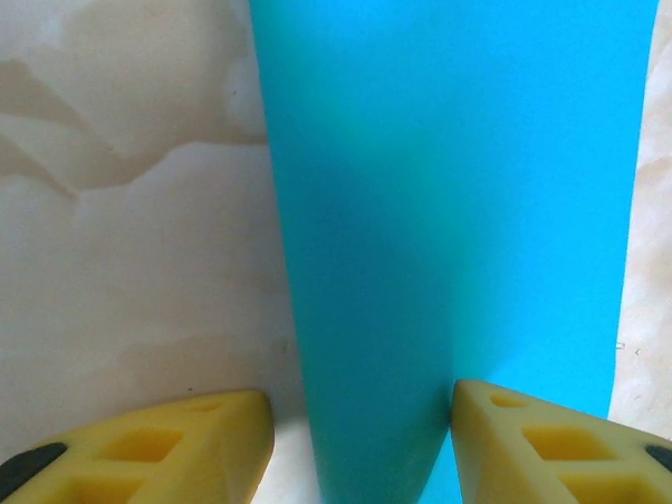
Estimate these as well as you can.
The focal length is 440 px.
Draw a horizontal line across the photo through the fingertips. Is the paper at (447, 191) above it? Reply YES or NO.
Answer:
YES.
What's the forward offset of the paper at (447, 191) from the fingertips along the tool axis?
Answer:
Looking down the gripper's axis, the fingertips are behind the paper at (447, 191) by 0.007m.
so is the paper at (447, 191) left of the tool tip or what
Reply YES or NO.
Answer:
NO.
